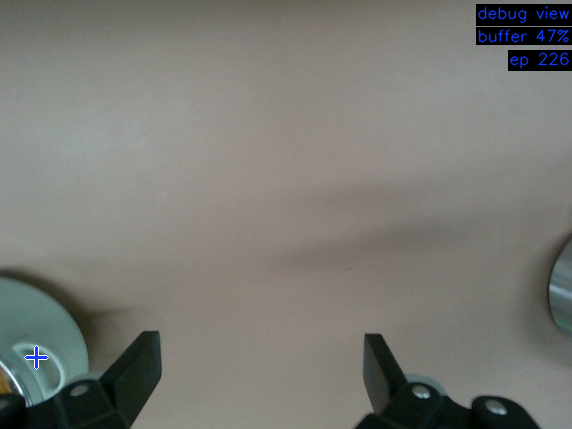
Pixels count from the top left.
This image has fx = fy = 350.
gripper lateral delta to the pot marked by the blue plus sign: Left 27.8 cm.
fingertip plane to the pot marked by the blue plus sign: 22.0 cm.
